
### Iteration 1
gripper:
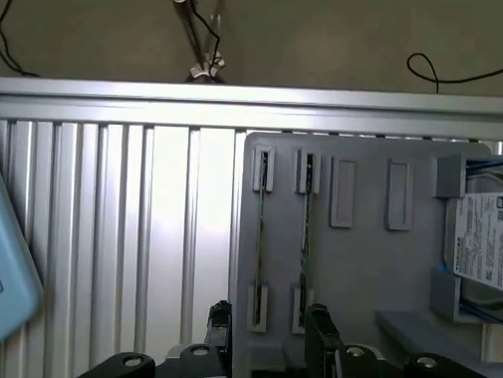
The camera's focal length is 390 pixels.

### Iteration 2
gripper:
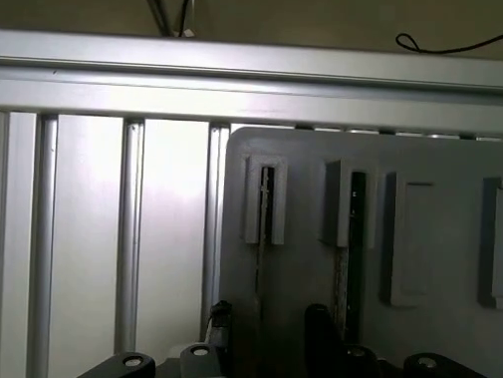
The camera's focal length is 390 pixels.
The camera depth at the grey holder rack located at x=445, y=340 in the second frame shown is 18 cm.

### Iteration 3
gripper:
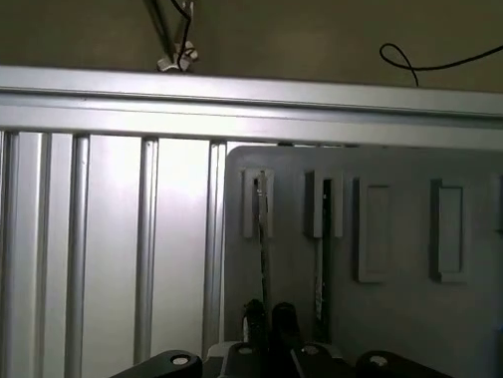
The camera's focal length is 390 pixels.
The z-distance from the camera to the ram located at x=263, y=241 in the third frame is 20 cm.
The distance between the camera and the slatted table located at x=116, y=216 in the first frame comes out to 33 cm.
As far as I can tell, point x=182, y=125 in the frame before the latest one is 18 cm from the camera.
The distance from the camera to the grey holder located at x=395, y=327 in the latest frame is 22 cm.
